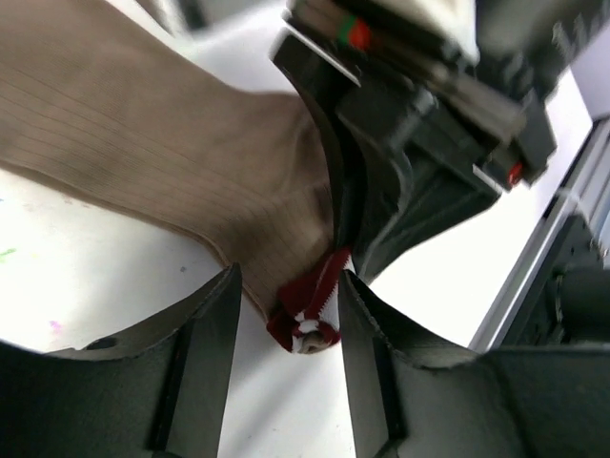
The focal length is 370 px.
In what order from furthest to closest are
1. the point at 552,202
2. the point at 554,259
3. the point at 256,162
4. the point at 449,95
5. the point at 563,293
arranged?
the point at 552,202
the point at 554,259
the point at 563,293
the point at 256,162
the point at 449,95

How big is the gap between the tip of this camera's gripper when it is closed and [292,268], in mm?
38

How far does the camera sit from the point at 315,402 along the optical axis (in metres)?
0.194

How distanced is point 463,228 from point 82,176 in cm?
24.9

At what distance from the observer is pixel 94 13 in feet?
0.519

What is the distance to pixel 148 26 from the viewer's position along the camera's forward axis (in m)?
0.170

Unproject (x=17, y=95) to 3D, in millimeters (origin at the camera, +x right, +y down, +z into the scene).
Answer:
(-109, -52, 140)

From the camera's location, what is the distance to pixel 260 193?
18.8 centimetres

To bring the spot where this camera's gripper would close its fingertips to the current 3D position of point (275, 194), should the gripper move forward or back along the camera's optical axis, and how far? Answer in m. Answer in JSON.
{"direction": "forward", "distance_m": 0.042}

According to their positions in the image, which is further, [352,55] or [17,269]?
[17,269]

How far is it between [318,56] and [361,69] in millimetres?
18

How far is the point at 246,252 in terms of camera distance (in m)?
0.179

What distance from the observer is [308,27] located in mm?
105

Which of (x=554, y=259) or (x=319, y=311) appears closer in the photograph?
(x=319, y=311)

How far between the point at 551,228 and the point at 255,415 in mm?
321

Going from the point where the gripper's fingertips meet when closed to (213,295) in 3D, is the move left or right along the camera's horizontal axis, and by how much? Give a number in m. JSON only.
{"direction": "left", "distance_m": 0.021}

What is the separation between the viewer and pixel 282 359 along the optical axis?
0.614 ft

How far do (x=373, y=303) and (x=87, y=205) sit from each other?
0.119 m

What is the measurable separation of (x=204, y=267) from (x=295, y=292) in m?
0.044

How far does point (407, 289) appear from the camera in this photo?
24.0 centimetres

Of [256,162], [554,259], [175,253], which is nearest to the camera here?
[175,253]

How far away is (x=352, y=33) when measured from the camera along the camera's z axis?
96 mm

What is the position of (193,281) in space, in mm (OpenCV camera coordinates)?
(-49, 22, 168)

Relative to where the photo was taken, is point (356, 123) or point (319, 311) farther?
point (319, 311)

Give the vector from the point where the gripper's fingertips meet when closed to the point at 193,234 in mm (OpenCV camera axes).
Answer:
(-45, -16, 21)

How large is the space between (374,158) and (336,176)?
4.2 centimetres

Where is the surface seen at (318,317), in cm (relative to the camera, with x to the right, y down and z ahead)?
(0.7, 3.7, 16.2)
